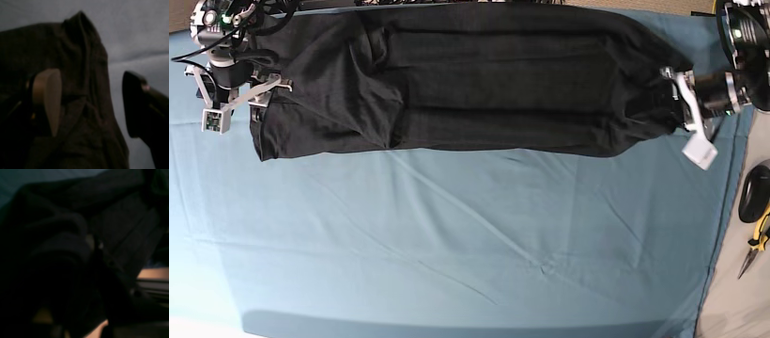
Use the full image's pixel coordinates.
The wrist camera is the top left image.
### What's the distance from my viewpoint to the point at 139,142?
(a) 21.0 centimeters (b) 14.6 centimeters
(a) 21.0 centimeters

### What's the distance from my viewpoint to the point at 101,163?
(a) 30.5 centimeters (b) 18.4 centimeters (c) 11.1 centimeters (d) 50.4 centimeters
(b) 18.4 centimeters

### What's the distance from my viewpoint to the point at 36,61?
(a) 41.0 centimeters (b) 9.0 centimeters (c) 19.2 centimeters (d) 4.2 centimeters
(c) 19.2 centimeters

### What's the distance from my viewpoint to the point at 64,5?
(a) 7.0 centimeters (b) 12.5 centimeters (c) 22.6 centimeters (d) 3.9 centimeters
(c) 22.6 centimeters

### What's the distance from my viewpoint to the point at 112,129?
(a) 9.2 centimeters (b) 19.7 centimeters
(b) 19.7 centimeters

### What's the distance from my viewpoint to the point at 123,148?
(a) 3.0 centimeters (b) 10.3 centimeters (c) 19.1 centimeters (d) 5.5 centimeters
(c) 19.1 centimeters

